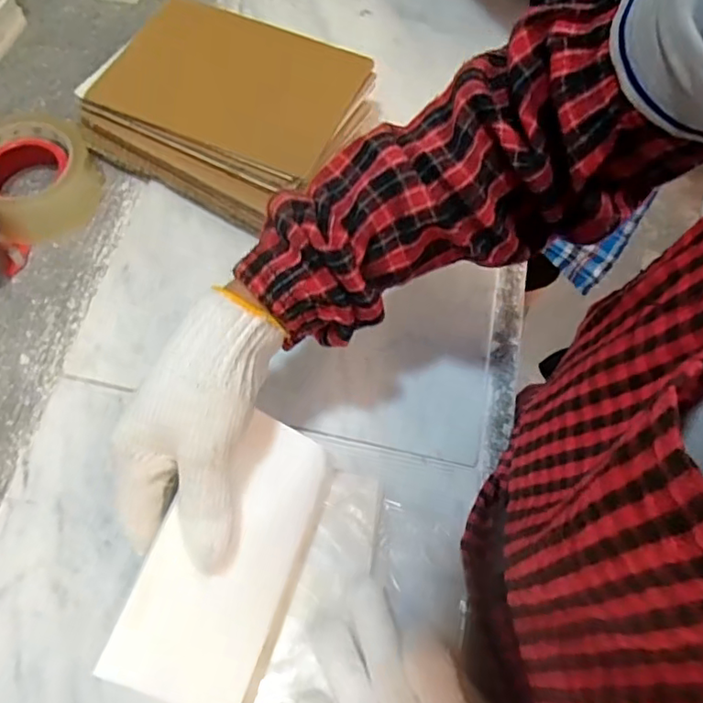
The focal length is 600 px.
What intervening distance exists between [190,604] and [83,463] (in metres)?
0.148

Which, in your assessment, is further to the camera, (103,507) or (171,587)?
(103,507)

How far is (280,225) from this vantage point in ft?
0.966

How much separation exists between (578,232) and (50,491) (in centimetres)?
36.2

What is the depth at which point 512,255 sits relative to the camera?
328 millimetres

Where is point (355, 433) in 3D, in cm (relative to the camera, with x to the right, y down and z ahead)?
(0.2, 5.8, 42.2)

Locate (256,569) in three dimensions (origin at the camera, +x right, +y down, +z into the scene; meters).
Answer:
(-0.052, 0.118, 0.324)

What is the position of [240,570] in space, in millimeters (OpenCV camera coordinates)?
(-59, 117, 319)

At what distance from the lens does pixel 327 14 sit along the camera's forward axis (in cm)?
63.6

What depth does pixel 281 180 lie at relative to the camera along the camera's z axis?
0.453 meters

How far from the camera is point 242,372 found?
298mm

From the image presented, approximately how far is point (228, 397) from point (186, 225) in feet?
0.824

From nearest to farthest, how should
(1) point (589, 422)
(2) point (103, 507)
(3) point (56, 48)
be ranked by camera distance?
(1) point (589, 422), (2) point (103, 507), (3) point (56, 48)

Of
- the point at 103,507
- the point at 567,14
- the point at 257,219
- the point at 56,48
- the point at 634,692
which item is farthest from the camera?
the point at 56,48

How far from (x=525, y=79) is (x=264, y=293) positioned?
0.534 feet

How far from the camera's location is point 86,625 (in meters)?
0.360

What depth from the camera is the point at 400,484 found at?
40.7 cm

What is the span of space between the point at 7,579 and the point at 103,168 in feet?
1.141

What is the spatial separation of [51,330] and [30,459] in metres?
0.107

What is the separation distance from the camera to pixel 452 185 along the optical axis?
0.301 meters

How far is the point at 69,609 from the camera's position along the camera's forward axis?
36.3cm

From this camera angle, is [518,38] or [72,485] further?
[72,485]

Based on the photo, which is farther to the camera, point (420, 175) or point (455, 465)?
point (455, 465)
